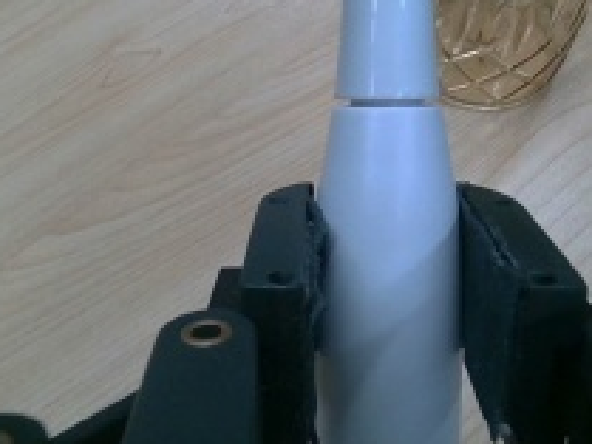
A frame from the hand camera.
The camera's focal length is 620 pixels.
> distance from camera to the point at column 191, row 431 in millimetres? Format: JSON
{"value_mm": 54}
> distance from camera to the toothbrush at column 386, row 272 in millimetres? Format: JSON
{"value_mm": 83}
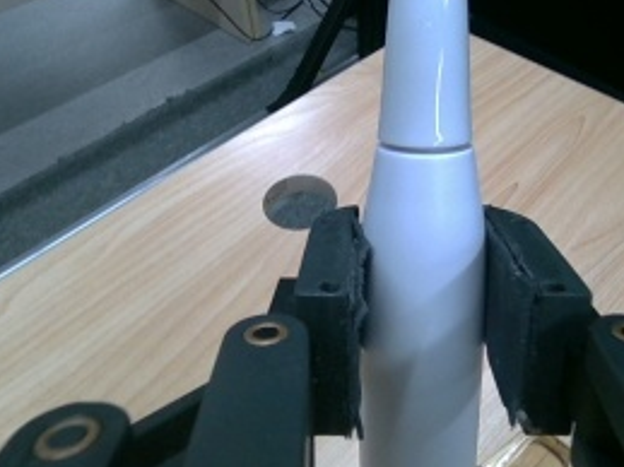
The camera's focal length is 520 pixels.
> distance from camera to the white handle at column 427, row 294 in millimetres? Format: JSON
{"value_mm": 83}
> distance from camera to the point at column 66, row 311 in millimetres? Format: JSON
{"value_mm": 314}
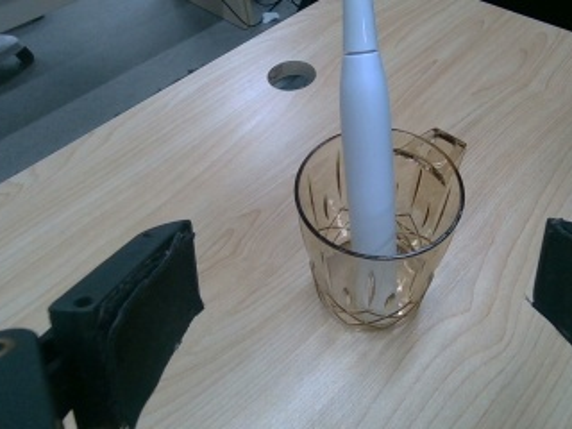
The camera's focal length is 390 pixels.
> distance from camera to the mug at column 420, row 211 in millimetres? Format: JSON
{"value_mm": 220}
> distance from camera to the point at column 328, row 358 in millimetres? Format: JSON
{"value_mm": 229}
